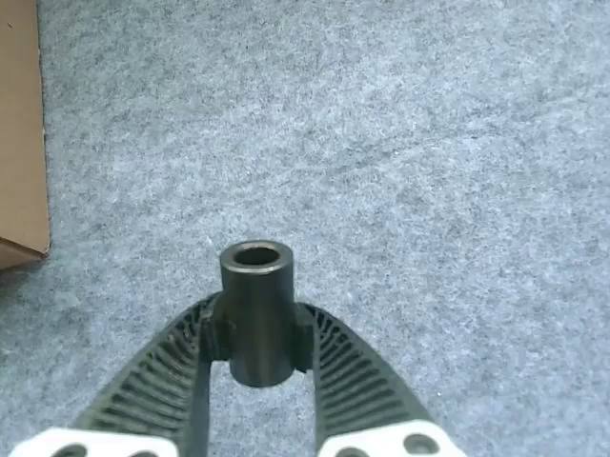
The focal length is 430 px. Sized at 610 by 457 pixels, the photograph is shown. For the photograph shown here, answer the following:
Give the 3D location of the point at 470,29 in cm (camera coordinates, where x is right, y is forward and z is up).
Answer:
(7.9, 20.0, 8.8)

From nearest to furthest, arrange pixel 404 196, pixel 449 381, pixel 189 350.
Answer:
pixel 189 350 < pixel 449 381 < pixel 404 196

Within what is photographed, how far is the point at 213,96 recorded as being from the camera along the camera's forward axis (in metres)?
0.207

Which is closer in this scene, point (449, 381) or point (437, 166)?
point (449, 381)

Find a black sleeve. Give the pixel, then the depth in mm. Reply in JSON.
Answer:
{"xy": [256, 305], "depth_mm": 104}

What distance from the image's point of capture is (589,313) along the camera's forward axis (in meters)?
0.155

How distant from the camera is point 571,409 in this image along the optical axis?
146 mm

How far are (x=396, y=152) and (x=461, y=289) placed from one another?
0.063 metres

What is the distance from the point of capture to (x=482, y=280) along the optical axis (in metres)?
0.164

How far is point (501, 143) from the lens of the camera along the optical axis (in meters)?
0.181

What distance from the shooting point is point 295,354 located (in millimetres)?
113

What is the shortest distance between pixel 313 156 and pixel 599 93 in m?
0.123

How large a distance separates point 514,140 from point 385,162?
53 millimetres

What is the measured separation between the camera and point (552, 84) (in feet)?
0.610

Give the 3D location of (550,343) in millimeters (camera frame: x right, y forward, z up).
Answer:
(89, 154, -44)

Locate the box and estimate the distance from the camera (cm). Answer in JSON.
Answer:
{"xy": [19, 132], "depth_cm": 19.4}

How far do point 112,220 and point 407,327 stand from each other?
0.133 meters

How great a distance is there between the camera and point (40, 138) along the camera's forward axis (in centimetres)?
20.9

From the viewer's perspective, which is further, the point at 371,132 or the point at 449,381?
the point at 371,132
